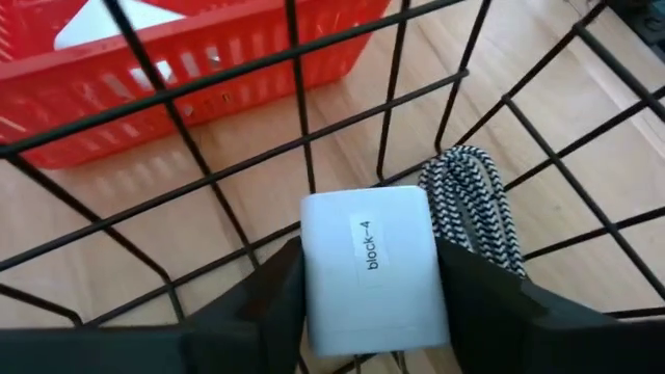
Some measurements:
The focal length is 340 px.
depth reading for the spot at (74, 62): 0.076 meters
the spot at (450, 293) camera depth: 0.089 meters
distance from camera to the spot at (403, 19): 0.076 meters
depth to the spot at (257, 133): 0.137 meters
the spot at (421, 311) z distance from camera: 0.086 meters
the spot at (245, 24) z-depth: 0.088 meters
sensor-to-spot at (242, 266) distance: 0.118 meters
